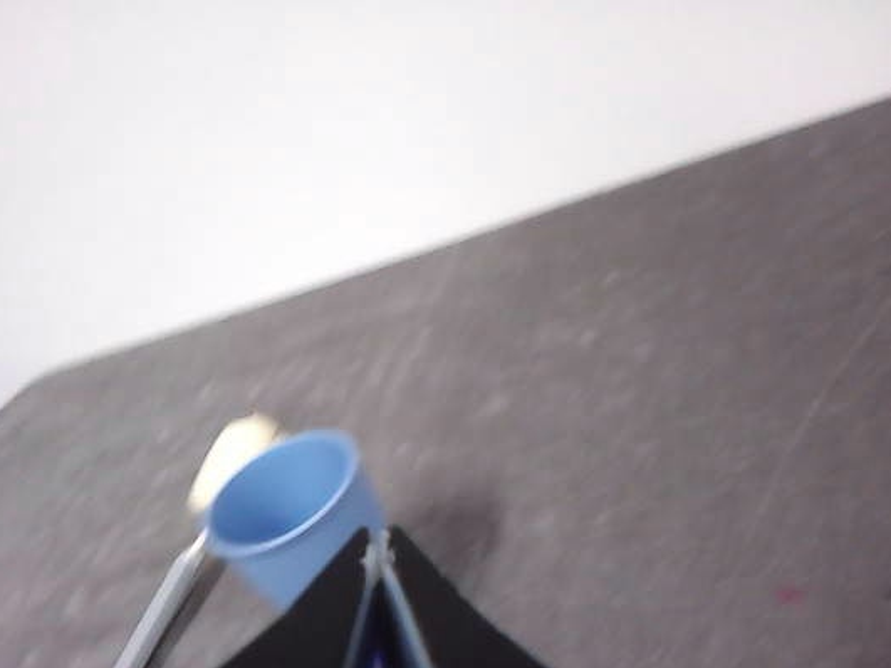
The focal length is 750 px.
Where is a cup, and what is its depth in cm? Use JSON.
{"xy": [289, 511], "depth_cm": 40.5}
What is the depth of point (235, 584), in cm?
50.0
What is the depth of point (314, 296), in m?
0.865
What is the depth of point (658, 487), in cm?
40.3
